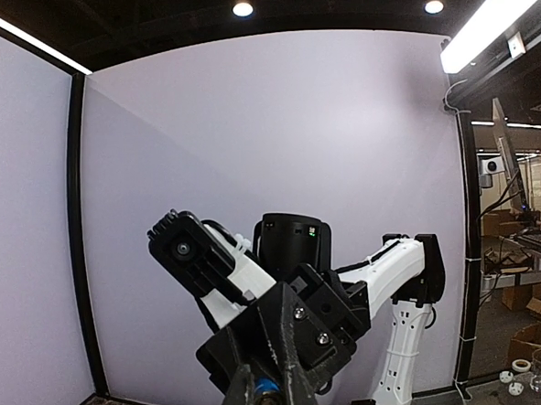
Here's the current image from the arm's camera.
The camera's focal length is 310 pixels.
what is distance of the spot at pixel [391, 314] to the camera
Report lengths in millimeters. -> Estimated at 671 millimeters.
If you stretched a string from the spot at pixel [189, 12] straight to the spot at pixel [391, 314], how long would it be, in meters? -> 2.869 meters or so.
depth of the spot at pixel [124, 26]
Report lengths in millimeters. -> 2488 millimeters.
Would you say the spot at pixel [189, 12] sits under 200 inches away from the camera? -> Yes
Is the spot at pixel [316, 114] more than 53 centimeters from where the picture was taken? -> Yes
